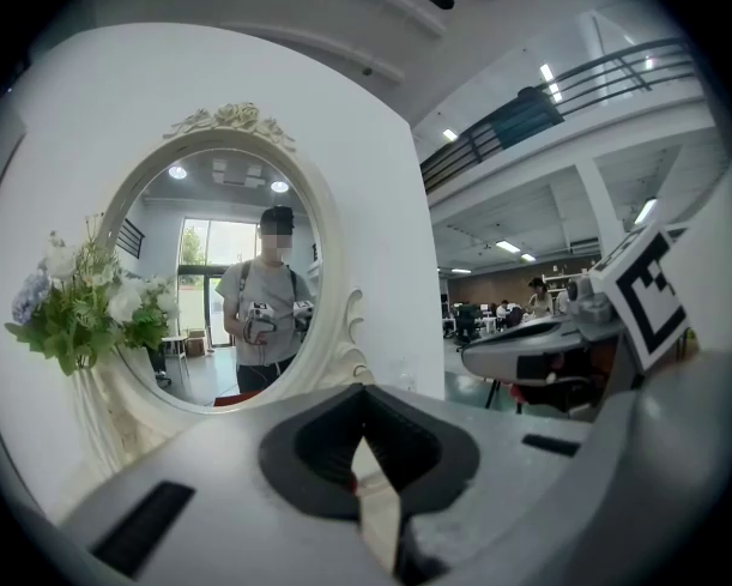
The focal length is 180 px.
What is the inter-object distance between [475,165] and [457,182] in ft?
1.392

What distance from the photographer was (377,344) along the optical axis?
0.476 meters

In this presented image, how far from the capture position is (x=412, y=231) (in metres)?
0.602

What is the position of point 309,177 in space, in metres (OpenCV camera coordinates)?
(-0.124, -0.255, 0.351)

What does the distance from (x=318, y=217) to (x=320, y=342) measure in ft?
0.860

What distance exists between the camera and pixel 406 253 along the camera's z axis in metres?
0.573

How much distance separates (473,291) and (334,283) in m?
5.953

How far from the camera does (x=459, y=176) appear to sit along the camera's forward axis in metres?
2.179

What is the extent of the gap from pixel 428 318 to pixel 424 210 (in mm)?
418

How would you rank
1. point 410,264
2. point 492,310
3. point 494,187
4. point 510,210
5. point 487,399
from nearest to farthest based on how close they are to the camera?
point 410,264, point 487,399, point 494,187, point 510,210, point 492,310

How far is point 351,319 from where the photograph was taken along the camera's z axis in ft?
1.255

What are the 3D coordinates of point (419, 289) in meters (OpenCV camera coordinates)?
(0.179, -0.012, 0.585)

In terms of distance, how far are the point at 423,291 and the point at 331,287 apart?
1.154 feet

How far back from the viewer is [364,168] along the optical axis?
1.696ft

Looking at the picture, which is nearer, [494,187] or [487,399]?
[487,399]

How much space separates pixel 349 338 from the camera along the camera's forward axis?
15.08 inches

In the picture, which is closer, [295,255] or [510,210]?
[295,255]

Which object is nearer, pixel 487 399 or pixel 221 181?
pixel 221 181

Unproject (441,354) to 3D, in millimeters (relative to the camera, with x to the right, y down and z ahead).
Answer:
(277, 224, 615)

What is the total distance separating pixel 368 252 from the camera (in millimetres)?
492

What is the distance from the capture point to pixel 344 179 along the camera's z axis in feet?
1.542

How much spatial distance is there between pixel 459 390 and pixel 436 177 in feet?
11.274

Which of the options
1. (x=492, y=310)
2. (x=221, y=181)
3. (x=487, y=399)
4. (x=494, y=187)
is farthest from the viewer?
(x=492, y=310)
